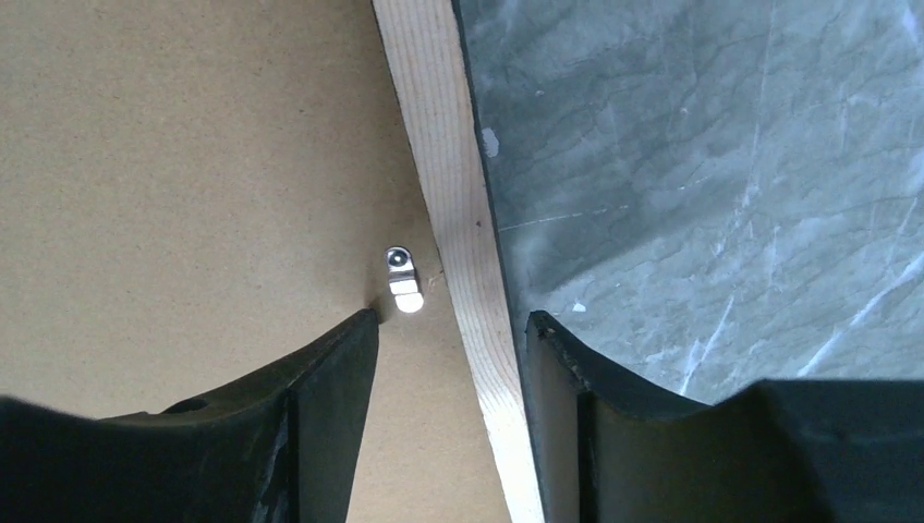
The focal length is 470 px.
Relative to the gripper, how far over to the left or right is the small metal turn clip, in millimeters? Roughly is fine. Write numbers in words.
Left: sixteen millimetres.
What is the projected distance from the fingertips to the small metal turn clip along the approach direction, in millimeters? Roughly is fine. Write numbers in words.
Twelve millimetres.
